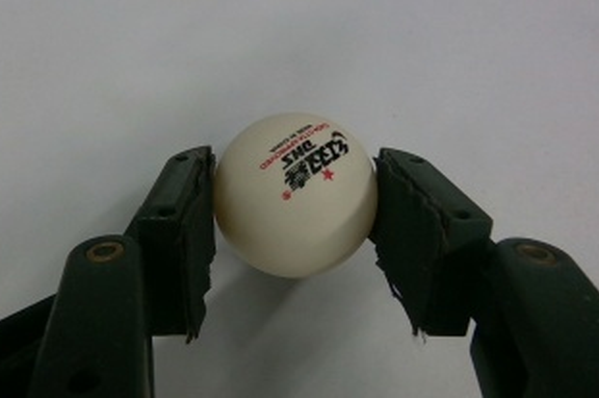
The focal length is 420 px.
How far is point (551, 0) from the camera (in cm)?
16.6
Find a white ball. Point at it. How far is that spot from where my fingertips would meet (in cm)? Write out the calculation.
Where the fingertips would meet: at (291, 195), depth ≈ 11.4 cm
White ball: at (293, 181), depth ≈ 7.8 cm
Forward = object depth - fingertip depth = 7.8 - 11.4 = -3.6 cm
Right of the fingertips ≈ -0.3 cm
Down from the fingertips ≈ -0.5 cm
Total distance = √(forward² + right² + down²) = √((-3.6)² + (-0.3)² + (-0.5)²) = 3.6 cm
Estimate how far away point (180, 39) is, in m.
0.157
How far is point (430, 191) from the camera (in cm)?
7.3
